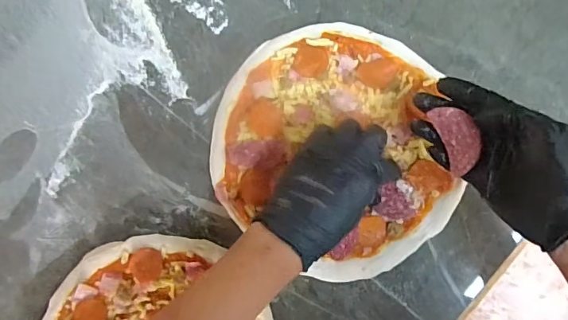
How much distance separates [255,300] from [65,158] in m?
0.32

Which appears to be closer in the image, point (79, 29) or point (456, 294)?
point (456, 294)

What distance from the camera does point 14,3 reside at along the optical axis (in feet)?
1.85

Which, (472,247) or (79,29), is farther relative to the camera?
(79,29)

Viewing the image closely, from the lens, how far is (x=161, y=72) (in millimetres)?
539

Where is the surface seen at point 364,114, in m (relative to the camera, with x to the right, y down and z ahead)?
(0.091, -0.051, 0.501)

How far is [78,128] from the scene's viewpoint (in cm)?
54.3

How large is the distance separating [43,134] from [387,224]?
1.384ft

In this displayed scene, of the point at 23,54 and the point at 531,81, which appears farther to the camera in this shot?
the point at 23,54

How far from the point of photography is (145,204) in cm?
52.6

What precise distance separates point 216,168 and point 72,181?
0.18 m

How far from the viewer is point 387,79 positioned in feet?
1.64

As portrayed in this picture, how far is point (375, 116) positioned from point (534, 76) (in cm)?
17.7

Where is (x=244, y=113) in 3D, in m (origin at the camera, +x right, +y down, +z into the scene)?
(-0.045, -0.054, 0.515)

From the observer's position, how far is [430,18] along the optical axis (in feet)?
1.66

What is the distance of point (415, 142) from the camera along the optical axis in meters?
0.49

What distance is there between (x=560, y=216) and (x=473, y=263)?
0.523ft

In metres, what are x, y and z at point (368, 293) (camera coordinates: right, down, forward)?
(0.094, 0.147, 0.494)

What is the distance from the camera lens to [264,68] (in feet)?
1.69

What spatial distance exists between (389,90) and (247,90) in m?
0.16

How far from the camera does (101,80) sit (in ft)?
1.79
